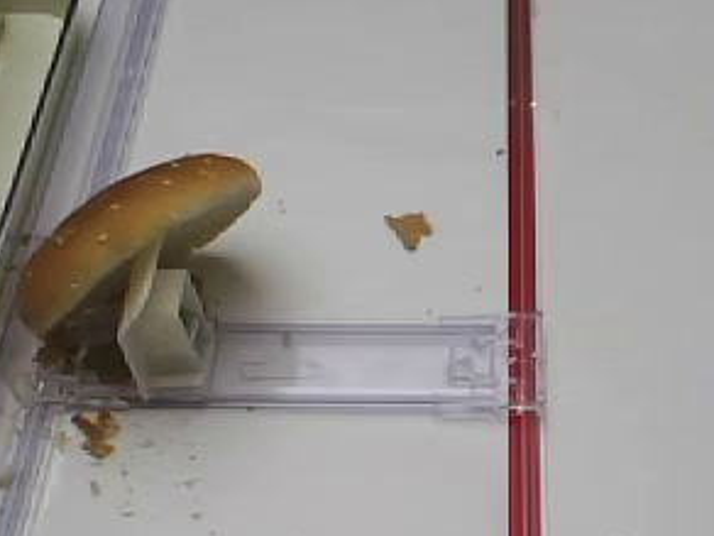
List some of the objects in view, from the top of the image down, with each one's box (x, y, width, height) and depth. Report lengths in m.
sesame bun: [17, 154, 245, 184]; 0.361 m
brown crumb: [384, 213, 51, 39]; 0.450 m
clear plastic rail: [20, 313, 523, 103]; 0.411 m
brown crumb: [34, 343, 42, 29]; 0.420 m
brown crumb: [71, 411, 46, 49]; 0.403 m

